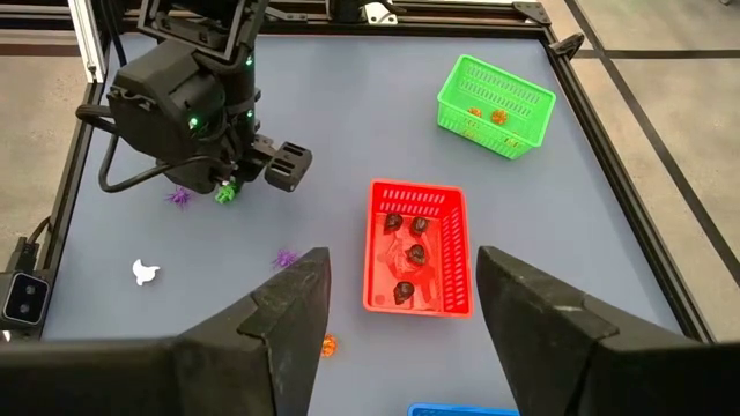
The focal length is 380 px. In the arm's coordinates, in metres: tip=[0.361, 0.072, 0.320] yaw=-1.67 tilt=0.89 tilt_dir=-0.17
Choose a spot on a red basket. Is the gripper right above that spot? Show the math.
Red basket: at (419, 245)
Spot straight below the gripper: (349, 382)
Error right in the image: about 0.080 m
Error up in the image: about 0.152 m
Image right, in the arm's axes = (cos(yaw), sin(yaw)) = (cos(-1.67), sin(-1.67)) = (-0.099, -0.995)
Image up, in the arm's axes = (-sin(yaw), cos(yaw)) = (0.995, -0.099)
Move = error right * image right + error up * image up = 0.080 * (-0.099, -0.995) + 0.152 * (0.995, -0.099) = (0.143, -0.095) m
Goal = tip + move = (0.361, 0.072) + (0.143, -0.095) = (0.504, -0.023) m
Length of the move = sqrt(0.143^2 + (-0.095)^2) = 0.172 m
Lined up (within 0.02 m)? 0.172 >= 0.02, so no
